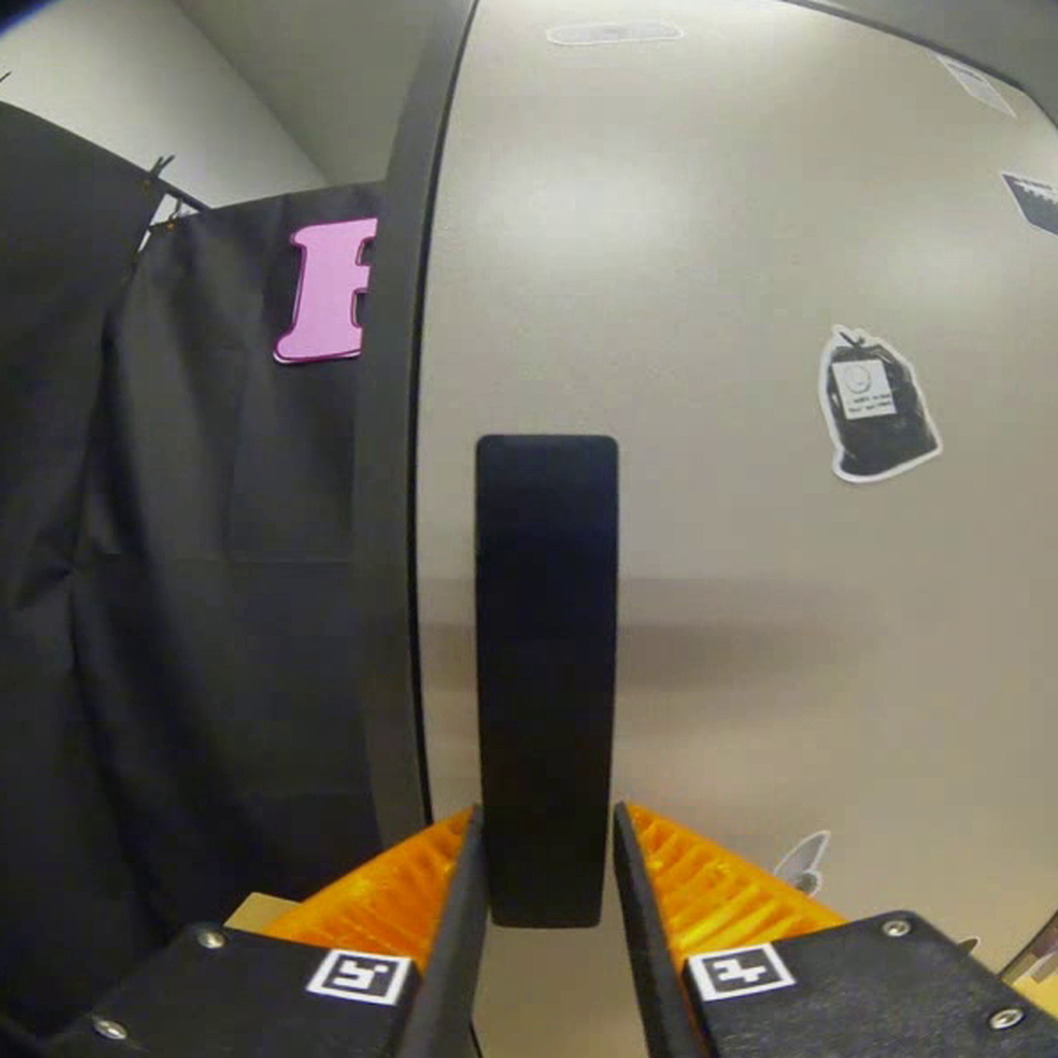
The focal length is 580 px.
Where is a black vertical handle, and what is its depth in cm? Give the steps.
Pixel: (542, 471)
Edges: (478, 681), (613, 681)
Apparent size = 613 − 478 = 135 px
True size ≈ 2.6 cm
Distance = focal length × true size / apparent size = 580 × 2.6 / 135 = 11.2 cm
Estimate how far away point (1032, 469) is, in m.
0.13
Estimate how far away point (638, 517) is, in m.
0.13
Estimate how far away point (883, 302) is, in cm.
12.9
